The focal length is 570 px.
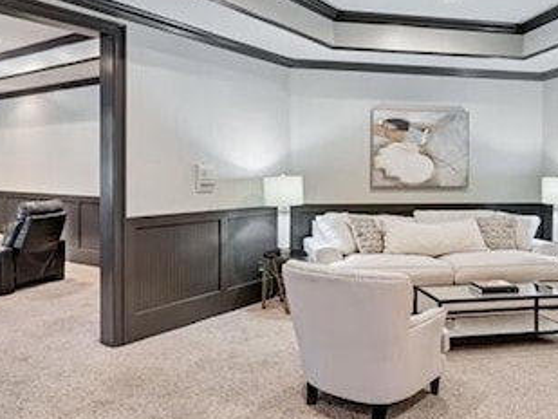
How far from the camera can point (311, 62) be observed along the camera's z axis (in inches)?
243

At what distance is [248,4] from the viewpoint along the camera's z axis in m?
4.31

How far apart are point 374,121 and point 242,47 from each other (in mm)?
1772

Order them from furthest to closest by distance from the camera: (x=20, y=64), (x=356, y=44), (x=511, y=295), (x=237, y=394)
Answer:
(x=20, y=64)
(x=356, y=44)
(x=511, y=295)
(x=237, y=394)

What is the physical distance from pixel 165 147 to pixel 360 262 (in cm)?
203

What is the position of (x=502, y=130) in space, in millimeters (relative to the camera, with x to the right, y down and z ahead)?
(2692, -944, 6556)

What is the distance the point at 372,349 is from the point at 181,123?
9.50 feet

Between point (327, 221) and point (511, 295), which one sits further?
point (327, 221)

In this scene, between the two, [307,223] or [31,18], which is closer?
[31,18]

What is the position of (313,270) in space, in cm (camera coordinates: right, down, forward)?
(19, 31, 301)

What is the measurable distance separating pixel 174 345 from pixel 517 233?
12.1 feet

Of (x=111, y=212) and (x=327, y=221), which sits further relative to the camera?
(x=327, y=221)

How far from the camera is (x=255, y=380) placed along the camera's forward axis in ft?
12.4

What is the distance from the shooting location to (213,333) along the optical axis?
16.1 feet

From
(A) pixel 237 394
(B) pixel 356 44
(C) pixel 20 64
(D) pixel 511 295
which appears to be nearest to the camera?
(A) pixel 237 394

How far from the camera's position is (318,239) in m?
5.90

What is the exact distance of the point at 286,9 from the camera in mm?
4761

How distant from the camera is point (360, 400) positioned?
3058mm

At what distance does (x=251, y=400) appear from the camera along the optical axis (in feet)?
11.3

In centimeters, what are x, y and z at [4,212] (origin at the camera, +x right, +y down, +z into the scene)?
(-430, 2, 951)

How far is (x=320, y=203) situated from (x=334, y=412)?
11.0 feet

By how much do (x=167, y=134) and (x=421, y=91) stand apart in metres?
3.12

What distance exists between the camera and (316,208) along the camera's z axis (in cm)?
637
